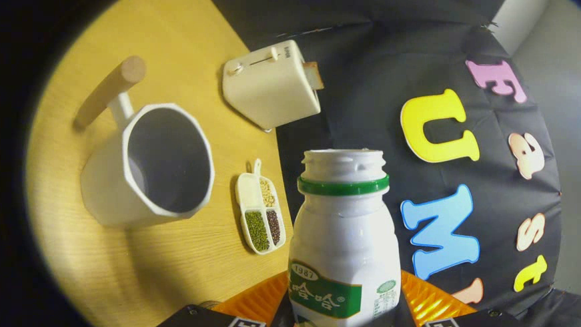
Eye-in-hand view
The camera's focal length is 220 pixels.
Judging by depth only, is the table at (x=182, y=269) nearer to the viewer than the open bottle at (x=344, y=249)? No.
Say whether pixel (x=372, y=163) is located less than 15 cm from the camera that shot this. Yes.
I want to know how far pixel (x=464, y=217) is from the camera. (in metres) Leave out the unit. 0.610
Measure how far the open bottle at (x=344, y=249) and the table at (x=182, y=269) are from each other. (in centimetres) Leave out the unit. 24.4
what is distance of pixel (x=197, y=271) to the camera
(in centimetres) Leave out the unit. 24.3
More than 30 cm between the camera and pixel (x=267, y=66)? Yes.
